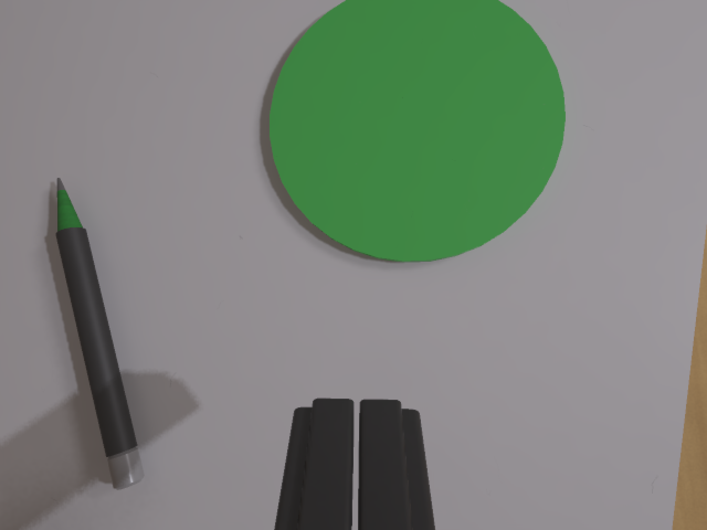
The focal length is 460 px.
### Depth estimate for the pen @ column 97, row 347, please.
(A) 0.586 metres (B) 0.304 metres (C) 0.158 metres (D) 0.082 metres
(C)

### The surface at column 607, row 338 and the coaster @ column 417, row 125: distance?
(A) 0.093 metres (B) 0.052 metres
(A)

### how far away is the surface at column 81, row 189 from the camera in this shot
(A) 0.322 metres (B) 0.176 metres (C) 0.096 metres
(B)

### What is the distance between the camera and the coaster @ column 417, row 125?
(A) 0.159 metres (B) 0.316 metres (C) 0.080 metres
(A)

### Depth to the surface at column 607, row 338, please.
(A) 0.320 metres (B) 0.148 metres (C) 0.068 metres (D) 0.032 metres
(B)

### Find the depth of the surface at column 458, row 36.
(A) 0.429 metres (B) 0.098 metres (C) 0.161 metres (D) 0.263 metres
(C)

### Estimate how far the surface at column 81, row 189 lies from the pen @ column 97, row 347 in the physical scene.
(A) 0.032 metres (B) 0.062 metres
(B)

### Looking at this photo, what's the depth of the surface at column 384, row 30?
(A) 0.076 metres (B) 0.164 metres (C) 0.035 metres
(B)

